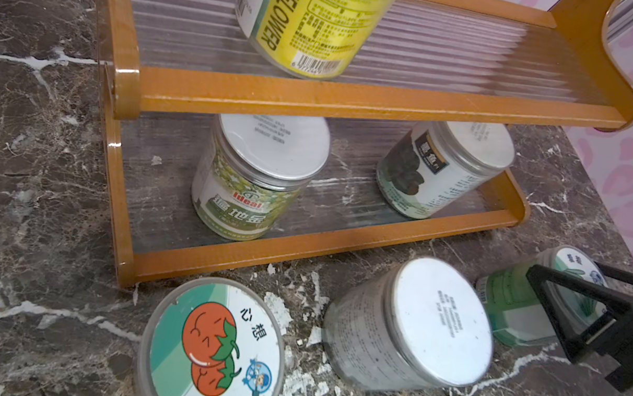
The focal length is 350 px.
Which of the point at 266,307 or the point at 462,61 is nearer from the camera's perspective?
the point at 266,307

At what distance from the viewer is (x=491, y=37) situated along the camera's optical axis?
1.214 feet

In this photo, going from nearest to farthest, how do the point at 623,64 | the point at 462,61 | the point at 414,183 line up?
the point at 462,61
the point at 414,183
the point at 623,64

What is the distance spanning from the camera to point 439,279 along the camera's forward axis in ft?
0.913

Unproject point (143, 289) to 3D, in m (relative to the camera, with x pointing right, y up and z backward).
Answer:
(-0.138, -0.068, -0.256)

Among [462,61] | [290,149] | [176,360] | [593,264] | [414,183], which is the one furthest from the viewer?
[593,264]

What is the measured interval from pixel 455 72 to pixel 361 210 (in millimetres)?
154

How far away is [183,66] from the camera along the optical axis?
0.564 feet

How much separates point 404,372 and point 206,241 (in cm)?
18.1

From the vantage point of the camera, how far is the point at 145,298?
0.254 meters

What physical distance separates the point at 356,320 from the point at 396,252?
0.472 ft

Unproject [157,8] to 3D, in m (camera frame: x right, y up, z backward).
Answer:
(-0.089, 0.099, -0.187)

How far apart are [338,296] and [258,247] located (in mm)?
94

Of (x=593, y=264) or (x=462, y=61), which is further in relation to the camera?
(x=593, y=264)

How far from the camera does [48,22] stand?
1.051ft

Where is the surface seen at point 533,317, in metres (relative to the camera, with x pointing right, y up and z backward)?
(0.208, -0.112, -0.386)

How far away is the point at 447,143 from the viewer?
1.137 ft

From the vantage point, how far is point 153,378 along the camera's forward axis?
6.44 inches

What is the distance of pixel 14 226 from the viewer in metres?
0.229

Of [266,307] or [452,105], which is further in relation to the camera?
[452,105]

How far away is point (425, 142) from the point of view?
0.362 m

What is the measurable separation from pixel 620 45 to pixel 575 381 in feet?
2.057

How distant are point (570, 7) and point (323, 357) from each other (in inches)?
17.26
